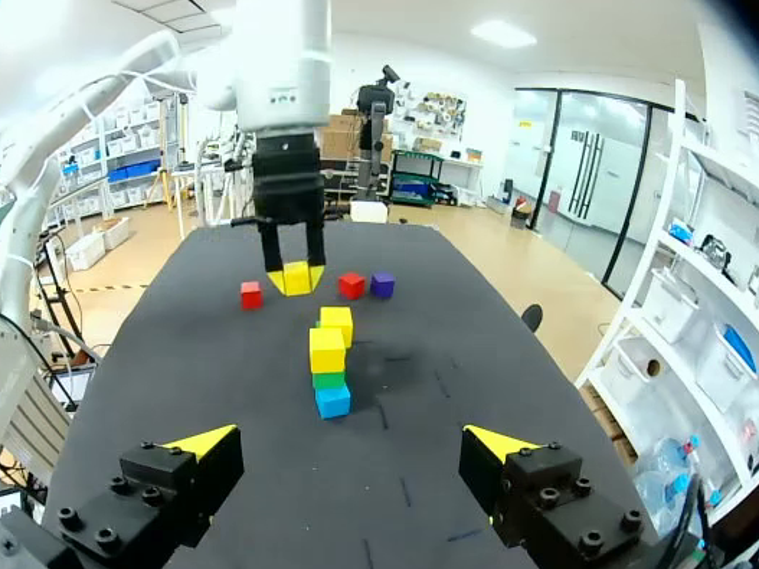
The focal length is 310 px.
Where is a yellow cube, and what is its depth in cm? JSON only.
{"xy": [326, 342], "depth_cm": 27.0}
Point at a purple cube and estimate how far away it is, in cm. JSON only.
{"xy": [383, 283], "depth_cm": 49.4}
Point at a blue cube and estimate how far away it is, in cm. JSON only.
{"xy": [331, 399], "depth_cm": 29.2}
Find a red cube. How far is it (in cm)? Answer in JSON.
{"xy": [350, 284], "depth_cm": 48.0}
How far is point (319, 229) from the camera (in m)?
0.339
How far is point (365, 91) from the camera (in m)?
1.944
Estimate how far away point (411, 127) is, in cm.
373.8
